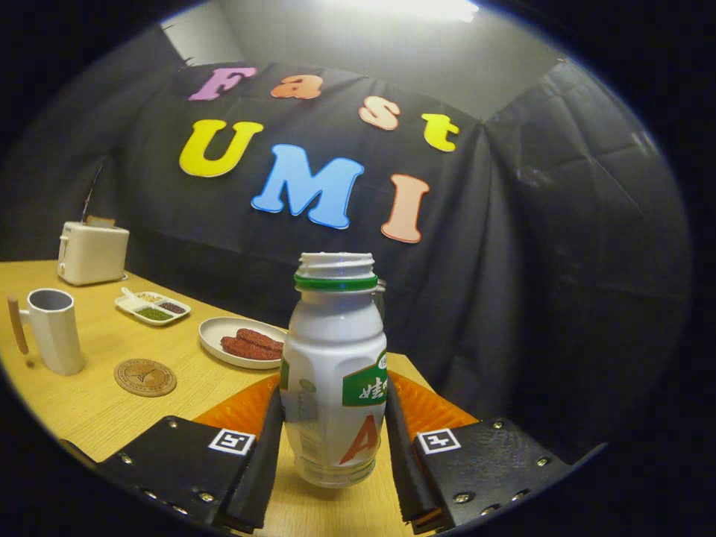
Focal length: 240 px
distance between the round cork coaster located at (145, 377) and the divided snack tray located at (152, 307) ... 25.3 cm
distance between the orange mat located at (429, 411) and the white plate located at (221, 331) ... 44.2 cm
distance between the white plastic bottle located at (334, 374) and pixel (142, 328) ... 45.3 cm
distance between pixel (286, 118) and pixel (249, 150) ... 19.8 cm
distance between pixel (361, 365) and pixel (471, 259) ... 80.9 cm
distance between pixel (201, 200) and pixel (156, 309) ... 50.0 cm
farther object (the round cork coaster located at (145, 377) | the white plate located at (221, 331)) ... The white plate
